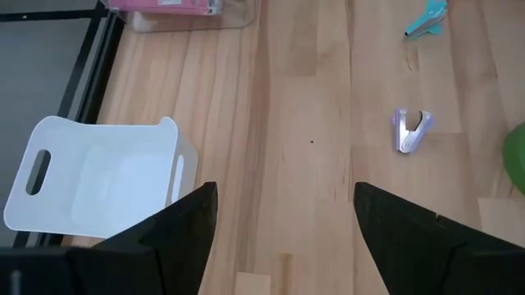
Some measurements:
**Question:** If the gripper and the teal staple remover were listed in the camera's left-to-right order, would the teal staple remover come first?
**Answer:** No.

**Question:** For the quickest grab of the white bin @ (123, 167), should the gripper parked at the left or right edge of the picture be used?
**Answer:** Left.

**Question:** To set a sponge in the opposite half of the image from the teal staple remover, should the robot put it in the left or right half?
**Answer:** Left.

